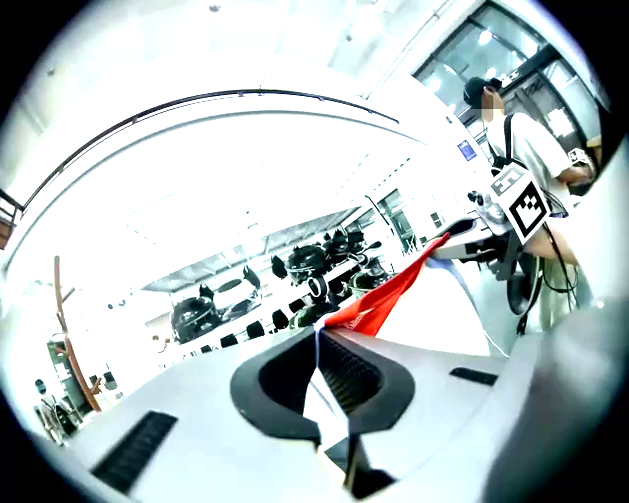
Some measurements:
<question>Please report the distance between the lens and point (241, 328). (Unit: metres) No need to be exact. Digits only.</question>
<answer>0.69</answer>
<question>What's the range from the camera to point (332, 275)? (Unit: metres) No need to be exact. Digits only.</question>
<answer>0.96</answer>
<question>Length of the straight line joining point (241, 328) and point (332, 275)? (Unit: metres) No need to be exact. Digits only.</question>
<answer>0.62</answer>
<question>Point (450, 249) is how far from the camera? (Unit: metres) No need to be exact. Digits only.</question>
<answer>0.17</answer>
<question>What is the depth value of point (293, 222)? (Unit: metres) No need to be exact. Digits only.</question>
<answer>0.96</answer>
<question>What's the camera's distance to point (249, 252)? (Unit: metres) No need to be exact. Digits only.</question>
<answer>1.19</answer>
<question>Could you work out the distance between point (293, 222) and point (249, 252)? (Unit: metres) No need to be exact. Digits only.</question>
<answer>0.52</answer>
